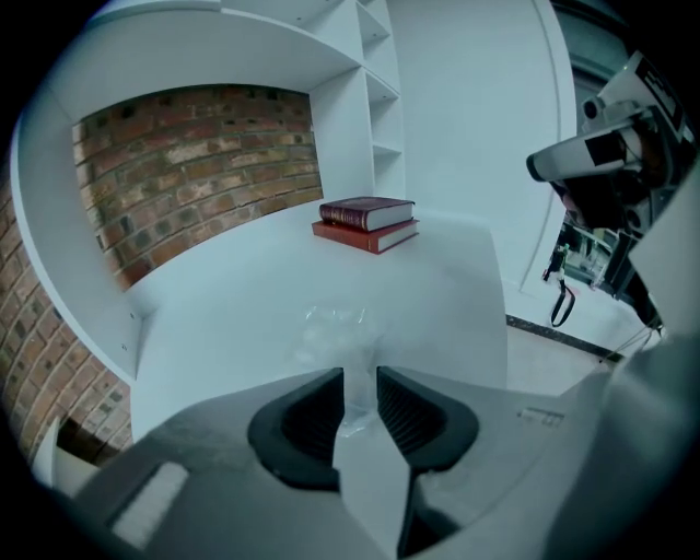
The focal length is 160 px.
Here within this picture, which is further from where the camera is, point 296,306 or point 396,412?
point 296,306

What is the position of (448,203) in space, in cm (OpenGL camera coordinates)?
(42.3, 35.4, -63.7)

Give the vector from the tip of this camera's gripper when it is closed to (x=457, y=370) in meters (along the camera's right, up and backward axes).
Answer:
(0.083, -0.024, -0.012)

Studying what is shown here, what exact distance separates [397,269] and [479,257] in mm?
177

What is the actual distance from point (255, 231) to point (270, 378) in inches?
17.30

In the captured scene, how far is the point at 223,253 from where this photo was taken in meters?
0.373

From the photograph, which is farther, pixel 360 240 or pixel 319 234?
pixel 319 234

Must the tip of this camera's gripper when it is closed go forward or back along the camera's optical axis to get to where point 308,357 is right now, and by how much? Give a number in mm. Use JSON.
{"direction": "forward", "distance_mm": 42}

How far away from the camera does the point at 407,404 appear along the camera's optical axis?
6.6 centimetres

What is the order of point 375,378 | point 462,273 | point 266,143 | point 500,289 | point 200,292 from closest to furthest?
point 375,378 → point 500,289 → point 462,273 → point 200,292 → point 266,143

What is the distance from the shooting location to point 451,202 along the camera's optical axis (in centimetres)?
63.1

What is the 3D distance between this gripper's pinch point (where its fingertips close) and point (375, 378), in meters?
0.035

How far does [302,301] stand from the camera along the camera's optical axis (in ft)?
0.731

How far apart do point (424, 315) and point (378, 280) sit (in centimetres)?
9.0

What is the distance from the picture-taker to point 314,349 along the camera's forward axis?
15.8 cm

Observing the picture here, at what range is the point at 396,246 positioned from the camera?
34.0 centimetres

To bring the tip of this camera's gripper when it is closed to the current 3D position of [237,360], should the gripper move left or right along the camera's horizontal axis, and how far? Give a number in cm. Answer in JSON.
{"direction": "left", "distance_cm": 13.5}

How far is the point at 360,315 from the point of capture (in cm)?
19.1

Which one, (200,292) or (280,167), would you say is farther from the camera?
(280,167)

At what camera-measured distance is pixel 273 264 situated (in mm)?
333

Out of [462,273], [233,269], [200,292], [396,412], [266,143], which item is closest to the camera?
[396,412]

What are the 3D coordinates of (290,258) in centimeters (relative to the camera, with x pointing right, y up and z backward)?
(-14.0, 5.4, -34.7)

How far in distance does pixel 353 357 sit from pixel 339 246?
26.9cm

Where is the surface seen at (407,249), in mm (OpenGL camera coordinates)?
(109, 68, -325)

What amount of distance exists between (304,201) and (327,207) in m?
0.279

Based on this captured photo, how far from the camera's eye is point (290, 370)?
140 mm

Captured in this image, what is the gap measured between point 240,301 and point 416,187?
758mm
